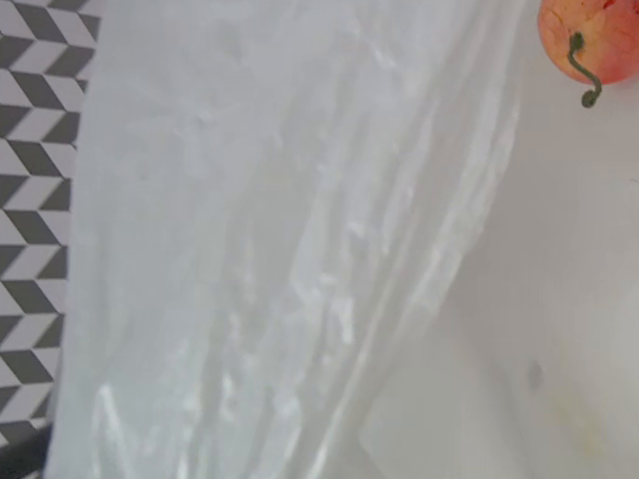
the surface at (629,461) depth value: 7.6 in
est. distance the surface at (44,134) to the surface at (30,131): 0.4 in
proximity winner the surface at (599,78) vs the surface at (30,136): the surface at (599,78)
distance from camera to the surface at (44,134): 24.2 in
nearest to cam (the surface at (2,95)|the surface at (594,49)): the surface at (594,49)
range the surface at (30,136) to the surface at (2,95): 1.4 in
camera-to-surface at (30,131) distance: 24.0 in
